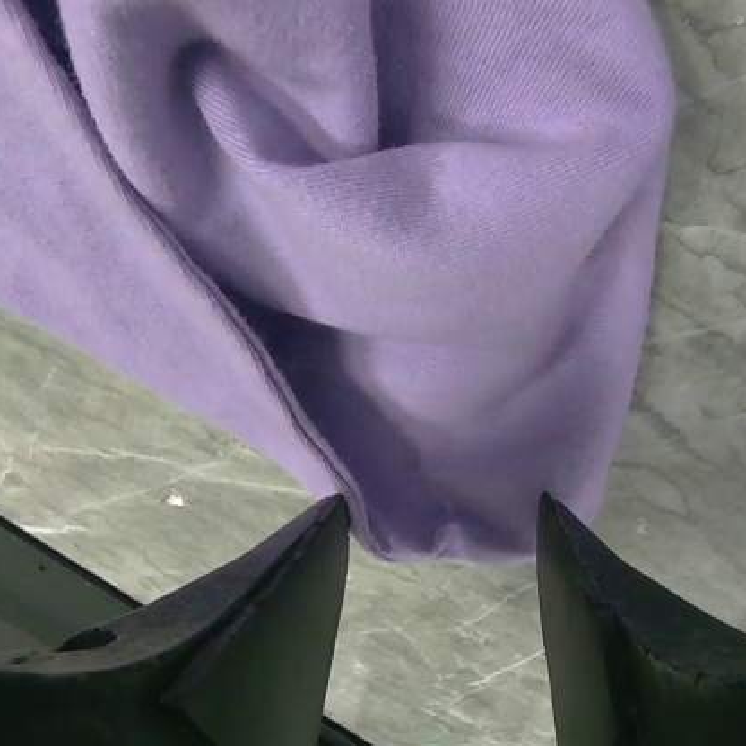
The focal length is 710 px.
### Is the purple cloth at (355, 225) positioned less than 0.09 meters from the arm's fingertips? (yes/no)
Yes

